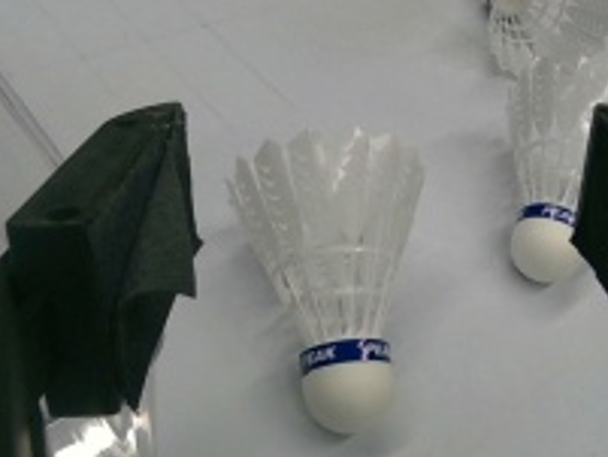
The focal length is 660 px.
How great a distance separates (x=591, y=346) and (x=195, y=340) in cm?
13.2

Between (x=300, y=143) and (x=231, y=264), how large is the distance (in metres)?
0.058

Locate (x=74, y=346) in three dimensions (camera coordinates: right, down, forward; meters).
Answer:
(-0.027, 0.014, 0.080)

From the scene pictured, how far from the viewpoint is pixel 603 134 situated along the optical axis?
3.83 inches

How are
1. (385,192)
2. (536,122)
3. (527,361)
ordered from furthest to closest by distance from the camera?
(536,122) > (527,361) > (385,192)

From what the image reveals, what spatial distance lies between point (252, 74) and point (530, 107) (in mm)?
123

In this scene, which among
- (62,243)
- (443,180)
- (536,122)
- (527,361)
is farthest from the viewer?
(443,180)

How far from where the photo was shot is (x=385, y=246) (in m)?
0.190

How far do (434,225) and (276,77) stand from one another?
0.335 ft

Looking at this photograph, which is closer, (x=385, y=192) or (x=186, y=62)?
(x=385, y=192)

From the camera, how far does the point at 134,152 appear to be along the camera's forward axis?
0.091 metres

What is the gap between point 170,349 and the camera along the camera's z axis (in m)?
0.200

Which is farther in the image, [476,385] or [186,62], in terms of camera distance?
[186,62]

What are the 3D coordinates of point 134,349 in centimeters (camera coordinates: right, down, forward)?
(-2.2, 1.5, 8.7)

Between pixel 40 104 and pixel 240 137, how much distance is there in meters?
0.078

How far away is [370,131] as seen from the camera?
279 mm

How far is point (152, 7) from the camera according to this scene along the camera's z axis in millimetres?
317

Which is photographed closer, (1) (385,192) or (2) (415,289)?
(1) (385,192)

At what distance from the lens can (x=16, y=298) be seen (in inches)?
2.99

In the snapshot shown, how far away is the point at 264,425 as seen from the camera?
7.41 inches

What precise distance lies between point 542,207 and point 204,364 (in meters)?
0.125

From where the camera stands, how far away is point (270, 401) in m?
0.193

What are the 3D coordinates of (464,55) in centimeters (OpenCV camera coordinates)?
(8.3, -8.9, 32.9)
